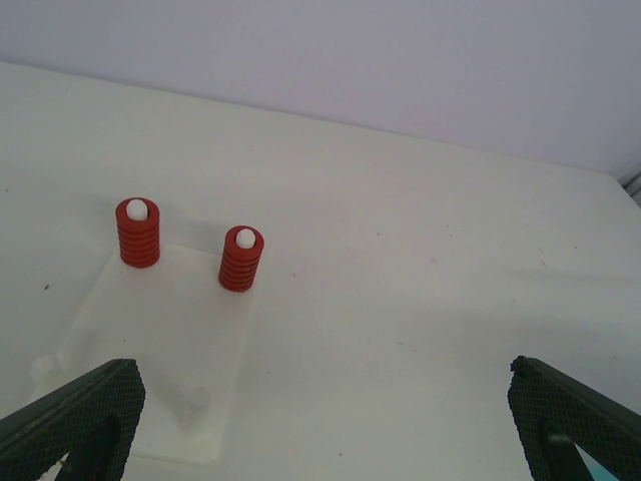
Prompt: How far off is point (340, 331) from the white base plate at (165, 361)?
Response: 5.7 inches.

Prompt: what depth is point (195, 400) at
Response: 10.6 inches.

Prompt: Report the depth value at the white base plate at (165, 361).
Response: 11.0 inches.

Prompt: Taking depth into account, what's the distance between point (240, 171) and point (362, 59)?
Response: 8.6 inches.

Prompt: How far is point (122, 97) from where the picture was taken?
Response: 18.0 inches.

